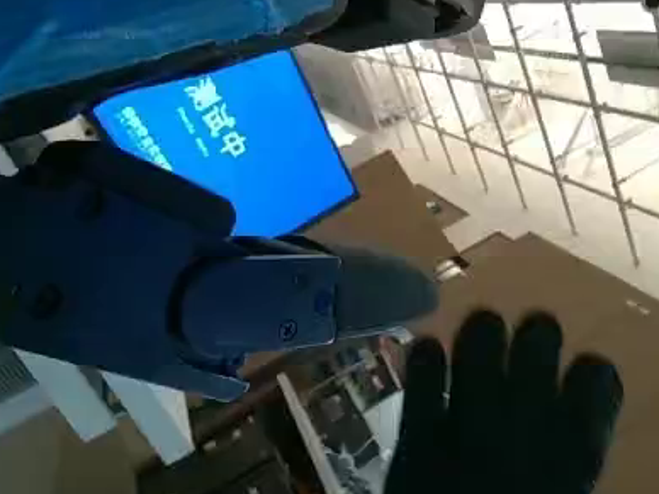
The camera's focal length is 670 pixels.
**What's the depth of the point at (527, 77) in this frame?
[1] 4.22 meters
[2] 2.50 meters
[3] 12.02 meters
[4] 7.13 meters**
[1] 4.22 meters

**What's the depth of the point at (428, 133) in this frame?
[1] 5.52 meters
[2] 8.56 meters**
[1] 5.52 meters

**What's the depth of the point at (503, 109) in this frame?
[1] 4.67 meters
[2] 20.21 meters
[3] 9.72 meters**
[1] 4.67 meters

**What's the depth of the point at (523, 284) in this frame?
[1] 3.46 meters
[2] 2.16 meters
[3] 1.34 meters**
[1] 3.46 meters

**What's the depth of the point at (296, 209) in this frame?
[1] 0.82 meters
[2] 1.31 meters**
[2] 1.31 meters

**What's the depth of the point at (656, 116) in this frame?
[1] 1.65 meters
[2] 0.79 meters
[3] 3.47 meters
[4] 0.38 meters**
[3] 3.47 meters

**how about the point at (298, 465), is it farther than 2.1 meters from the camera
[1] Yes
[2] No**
[1] Yes

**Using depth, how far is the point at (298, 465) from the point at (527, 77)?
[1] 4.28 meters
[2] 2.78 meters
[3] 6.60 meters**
[2] 2.78 meters

